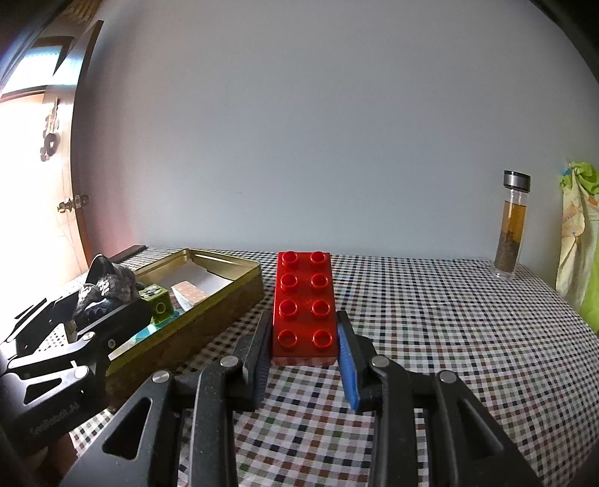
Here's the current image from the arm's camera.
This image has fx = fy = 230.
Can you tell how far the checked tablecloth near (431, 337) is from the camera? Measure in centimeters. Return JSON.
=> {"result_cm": 22.1}
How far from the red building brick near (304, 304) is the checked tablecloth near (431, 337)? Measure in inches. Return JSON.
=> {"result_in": 7.5}
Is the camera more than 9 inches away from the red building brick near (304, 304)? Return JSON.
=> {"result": false}
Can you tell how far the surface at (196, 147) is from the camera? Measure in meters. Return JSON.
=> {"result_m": 0.452}
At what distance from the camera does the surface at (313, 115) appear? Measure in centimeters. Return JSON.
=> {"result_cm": 38.5}
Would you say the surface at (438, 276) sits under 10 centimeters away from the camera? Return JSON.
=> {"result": false}
